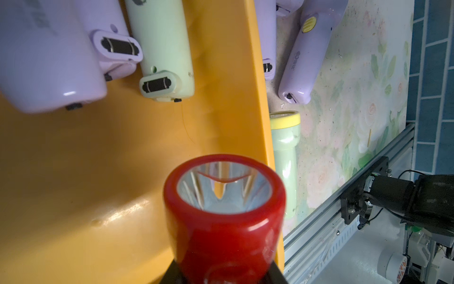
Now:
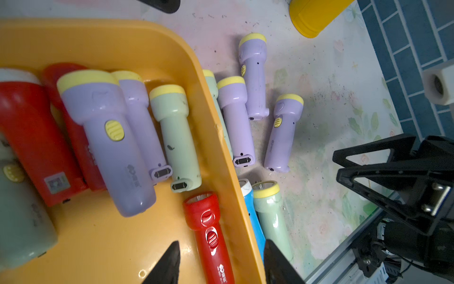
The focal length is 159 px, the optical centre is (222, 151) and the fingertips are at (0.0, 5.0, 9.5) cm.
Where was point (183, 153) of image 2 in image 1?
[163, 18]
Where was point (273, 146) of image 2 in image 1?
[299, 60]
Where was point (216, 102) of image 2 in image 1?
out of view
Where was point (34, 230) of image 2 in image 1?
out of view
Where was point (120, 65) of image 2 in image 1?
out of view
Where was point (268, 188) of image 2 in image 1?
[288, 116]
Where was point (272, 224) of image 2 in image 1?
[283, 166]
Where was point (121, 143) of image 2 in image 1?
out of view
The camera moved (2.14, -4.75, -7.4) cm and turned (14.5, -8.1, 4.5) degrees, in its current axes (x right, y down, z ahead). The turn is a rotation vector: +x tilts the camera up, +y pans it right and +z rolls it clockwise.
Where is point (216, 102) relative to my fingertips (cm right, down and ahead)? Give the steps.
Same point in image 1: out of view, so can't triangulate
Depth by eye ≈ 21.6 cm
Right of the camera ≈ -0.8 cm
Down from the camera ≈ -6.3 cm
Offset = (right, down, depth) - fingertips = (-0.8, -6.3, 21.6) - (0.0, 5.0, 9.5) = (-0.8, -11.3, 12.1) cm
Between the fingers? no
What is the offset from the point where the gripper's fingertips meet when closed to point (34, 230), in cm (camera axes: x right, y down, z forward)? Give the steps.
Same point in image 1: out of view, so can't triangulate
Depth by eye ≈ 14.2 cm
Right of the camera ≈ -16.9 cm
Down from the camera ≈ 6.6 cm
Offset = (right, down, depth) - fingertips = (-16.9, 6.6, 14.2) - (0.0, 5.0, 9.5) = (-16.9, 1.6, 4.7) cm
Between the fingers? no
